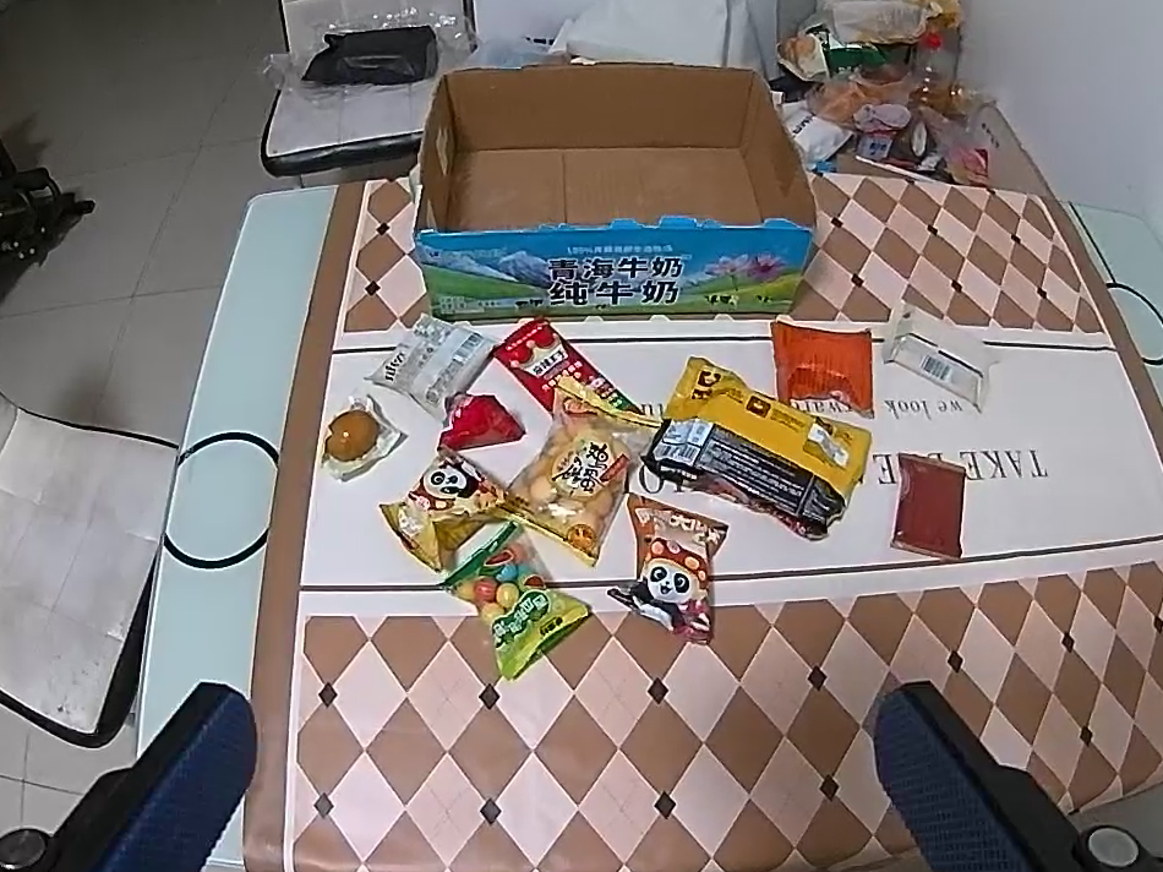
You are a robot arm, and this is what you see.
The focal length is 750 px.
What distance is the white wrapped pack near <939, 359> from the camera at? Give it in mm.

Around 636 millimeters

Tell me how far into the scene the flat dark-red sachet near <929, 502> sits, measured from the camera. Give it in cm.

Around 56.4 centimeters

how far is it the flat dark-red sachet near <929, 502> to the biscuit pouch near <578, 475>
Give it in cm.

Around 28.9 centimeters

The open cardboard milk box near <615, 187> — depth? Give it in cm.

Around 72.5 centimeters

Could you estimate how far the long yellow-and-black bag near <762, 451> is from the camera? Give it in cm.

Around 57.1 centimeters

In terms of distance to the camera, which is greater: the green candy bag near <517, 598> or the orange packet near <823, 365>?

The orange packet

